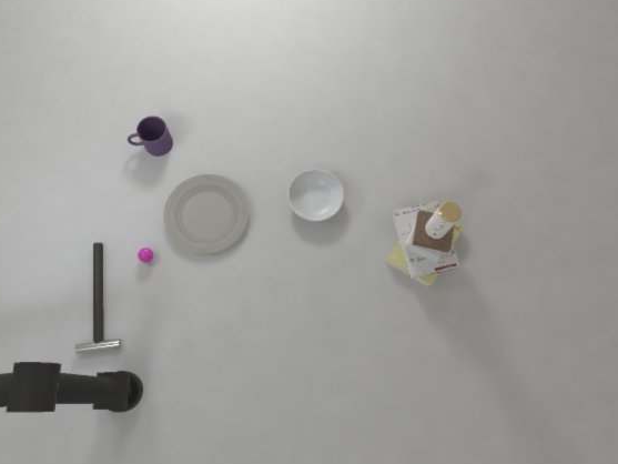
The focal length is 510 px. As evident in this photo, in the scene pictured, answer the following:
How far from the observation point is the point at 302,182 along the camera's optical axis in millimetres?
1480

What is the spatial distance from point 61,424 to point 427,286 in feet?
3.329

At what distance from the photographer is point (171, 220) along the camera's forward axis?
143.3 centimetres

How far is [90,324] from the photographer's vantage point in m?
1.347

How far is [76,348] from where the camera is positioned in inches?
51.22

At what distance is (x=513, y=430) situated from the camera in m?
1.300

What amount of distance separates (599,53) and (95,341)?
5.831 ft

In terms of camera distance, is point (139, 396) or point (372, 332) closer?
point (139, 396)

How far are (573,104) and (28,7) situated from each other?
1.792 metres

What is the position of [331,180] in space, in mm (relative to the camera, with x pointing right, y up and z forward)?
(64, 150, 1475)

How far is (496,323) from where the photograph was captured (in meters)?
1.384

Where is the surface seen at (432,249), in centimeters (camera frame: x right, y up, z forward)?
(32.0, -4.5, 132.4)

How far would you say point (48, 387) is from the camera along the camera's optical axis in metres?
0.881

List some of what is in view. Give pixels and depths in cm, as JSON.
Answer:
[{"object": "bowl", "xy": [315, 194], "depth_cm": 148.2}, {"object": "hammer", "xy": [98, 310], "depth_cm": 133.5}, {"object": "plate", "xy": [205, 213], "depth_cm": 145.2}, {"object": "mug", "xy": [153, 132], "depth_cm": 152.8}]

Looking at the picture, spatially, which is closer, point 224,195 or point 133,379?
point 133,379

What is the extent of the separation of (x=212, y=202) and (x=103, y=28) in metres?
0.721

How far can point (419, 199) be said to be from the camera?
1493 mm
